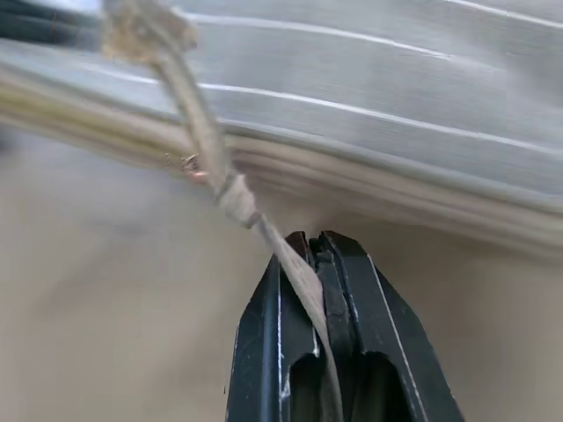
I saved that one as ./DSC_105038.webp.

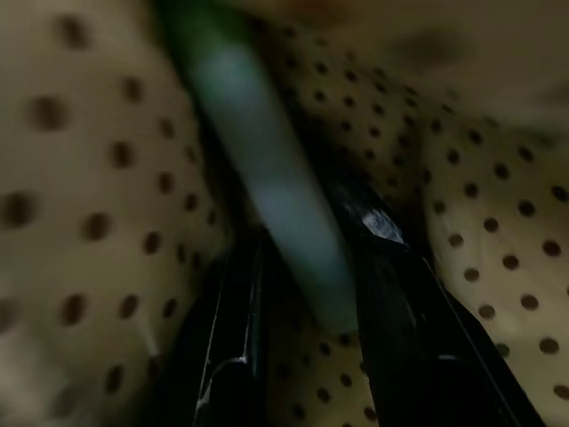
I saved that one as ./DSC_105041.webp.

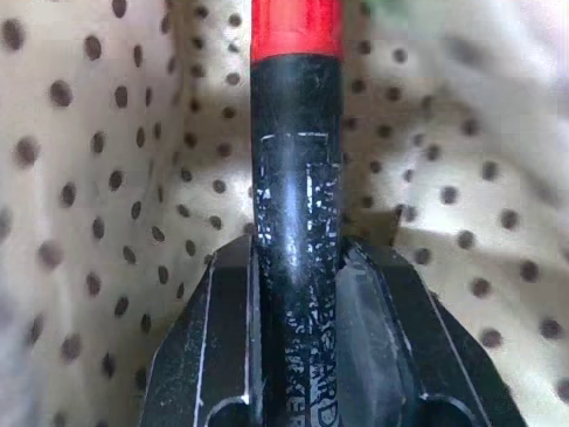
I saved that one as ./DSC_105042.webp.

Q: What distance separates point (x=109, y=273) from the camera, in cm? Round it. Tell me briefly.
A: The camera is separated from point (x=109, y=273) by 8 centimetres.
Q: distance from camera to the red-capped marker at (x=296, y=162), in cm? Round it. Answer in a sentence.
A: The camera's distance to the red-capped marker at (x=296, y=162) comes out to 8 centimetres.
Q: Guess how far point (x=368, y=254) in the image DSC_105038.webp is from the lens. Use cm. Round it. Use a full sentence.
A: Point (x=368, y=254) in the image DSC_105038.webp is at a depth of 7 centimetres.
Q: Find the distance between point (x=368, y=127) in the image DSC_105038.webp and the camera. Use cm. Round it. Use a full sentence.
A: Measured from the camera, point (x=368, y=127) in the image DSC_105038.webp is 8 centimetres away.
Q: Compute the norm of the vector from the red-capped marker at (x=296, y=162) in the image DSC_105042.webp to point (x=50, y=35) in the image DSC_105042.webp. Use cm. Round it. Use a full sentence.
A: The Euclidean distance from the red-capped marker at (x=296, y=162) in the image DSC_105042.webp to point (x=50, y=35) in the image DSC_105042.webp measures 4 centimetres.
